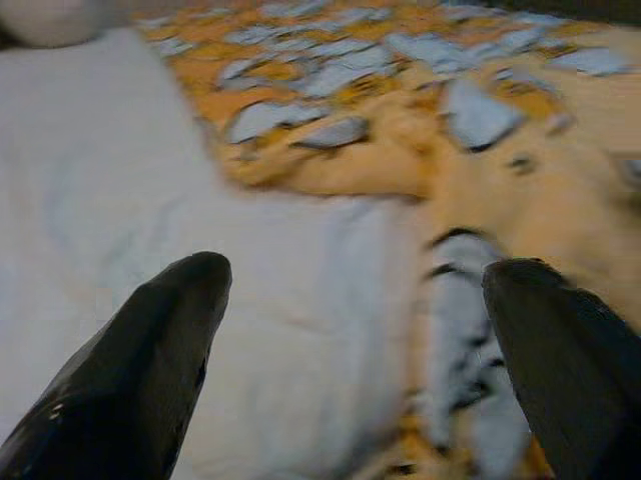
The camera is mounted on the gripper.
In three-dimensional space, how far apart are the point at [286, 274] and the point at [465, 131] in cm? Approx. 18.9cm
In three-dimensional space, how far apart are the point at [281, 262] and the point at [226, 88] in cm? Approx. 40.2cm
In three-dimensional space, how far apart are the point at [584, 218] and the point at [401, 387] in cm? Approx. 19.1cm
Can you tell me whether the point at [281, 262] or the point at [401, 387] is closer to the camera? The point at [401, 387]
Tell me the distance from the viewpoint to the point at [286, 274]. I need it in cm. Approx. 32.8cm
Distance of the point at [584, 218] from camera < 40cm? Yes
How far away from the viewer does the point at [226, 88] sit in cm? Approx. 62.8cm
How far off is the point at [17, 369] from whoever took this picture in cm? Approx. 27.2cm
